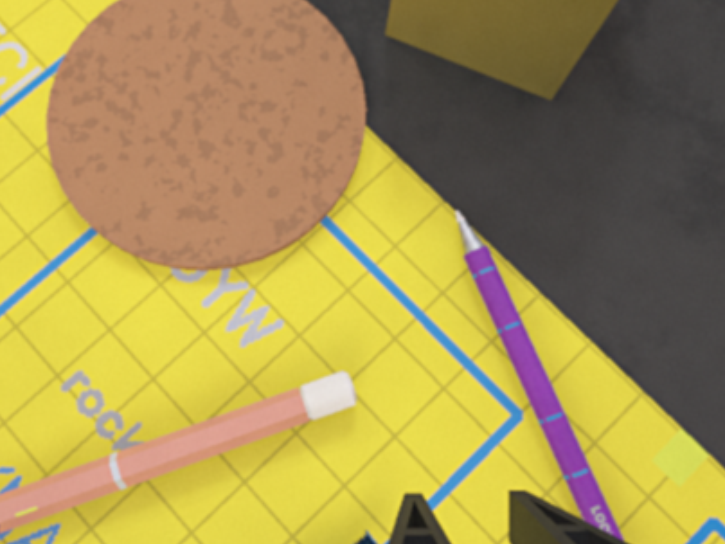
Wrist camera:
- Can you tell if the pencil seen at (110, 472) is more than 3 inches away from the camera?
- yes
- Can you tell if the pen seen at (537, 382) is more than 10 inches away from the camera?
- no
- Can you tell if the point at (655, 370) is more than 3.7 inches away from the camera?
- yes
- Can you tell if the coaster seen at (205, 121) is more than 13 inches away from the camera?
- no
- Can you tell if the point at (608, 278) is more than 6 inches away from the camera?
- yes
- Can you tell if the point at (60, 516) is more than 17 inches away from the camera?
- no
